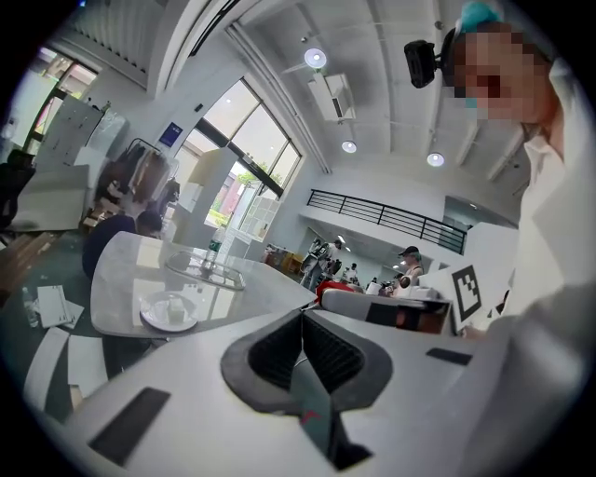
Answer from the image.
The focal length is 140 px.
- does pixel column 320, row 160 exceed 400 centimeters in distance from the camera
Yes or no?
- Yes
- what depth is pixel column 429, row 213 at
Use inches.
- Approximately 147.0 inches.
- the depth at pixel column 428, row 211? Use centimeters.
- The camera is 376.1 centimeters from pixel column 428, row 211.
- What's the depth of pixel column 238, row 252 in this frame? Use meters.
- I'd say 3.230 meters.
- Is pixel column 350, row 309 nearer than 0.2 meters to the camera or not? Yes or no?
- Yes
